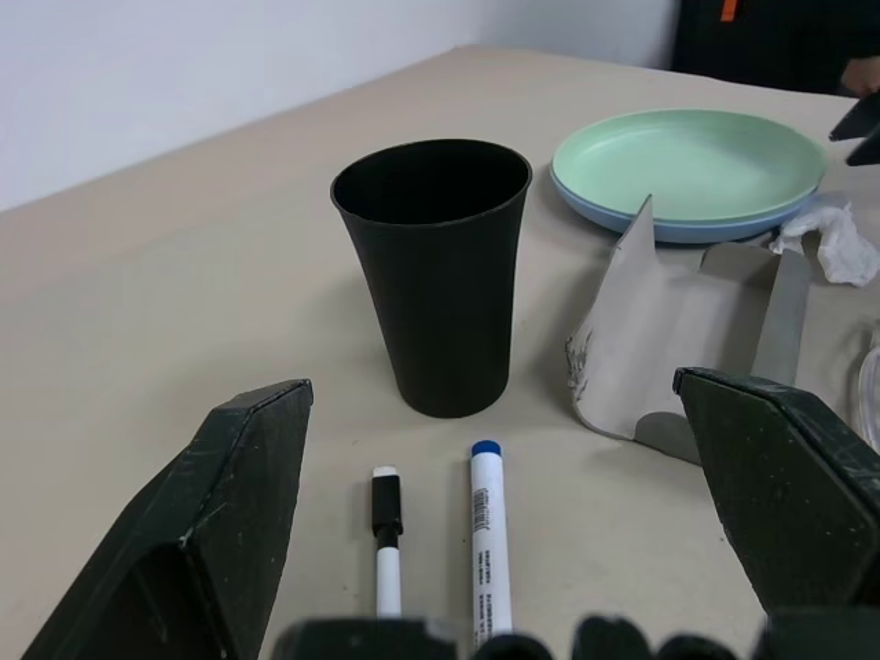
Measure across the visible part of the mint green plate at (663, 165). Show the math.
True size ≈ 17.8 cm
Edges: (553, 165), (824, 165)
Size in the image = 824 - 553 = 271 px
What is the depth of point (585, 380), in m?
0.243
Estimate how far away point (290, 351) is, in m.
0.302
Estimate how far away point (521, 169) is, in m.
0.212
